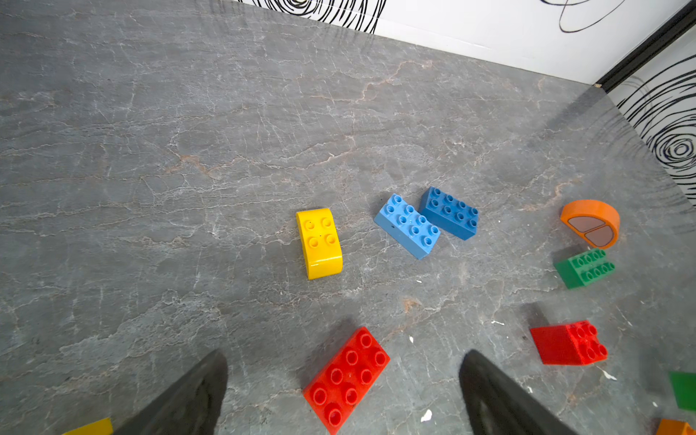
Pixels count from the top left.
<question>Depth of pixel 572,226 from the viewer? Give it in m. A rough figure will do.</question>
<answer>0.34</answer>
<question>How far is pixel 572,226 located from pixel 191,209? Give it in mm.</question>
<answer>477</answer>
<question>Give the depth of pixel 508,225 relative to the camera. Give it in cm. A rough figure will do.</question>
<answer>31</answer>
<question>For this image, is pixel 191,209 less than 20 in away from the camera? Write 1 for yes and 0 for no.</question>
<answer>1</answer>
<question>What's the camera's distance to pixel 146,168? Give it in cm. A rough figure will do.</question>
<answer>23</answer>
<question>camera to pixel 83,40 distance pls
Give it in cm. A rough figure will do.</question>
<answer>27</answer>
